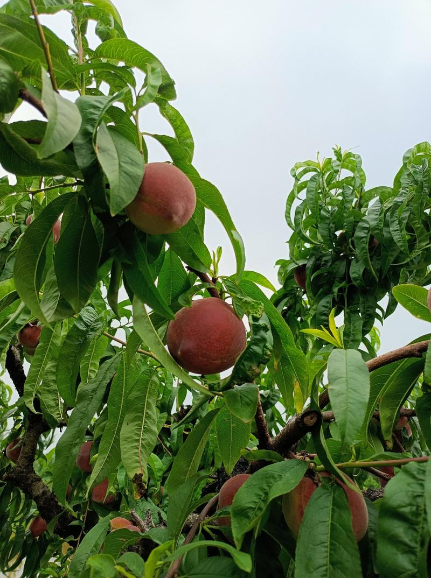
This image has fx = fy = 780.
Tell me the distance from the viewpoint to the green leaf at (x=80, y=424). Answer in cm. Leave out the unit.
75.3

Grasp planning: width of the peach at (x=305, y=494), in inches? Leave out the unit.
2.6

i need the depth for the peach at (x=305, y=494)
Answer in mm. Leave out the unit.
596

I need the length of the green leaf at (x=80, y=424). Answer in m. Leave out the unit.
0.149

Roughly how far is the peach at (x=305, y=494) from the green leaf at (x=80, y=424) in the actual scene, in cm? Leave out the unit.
25.4

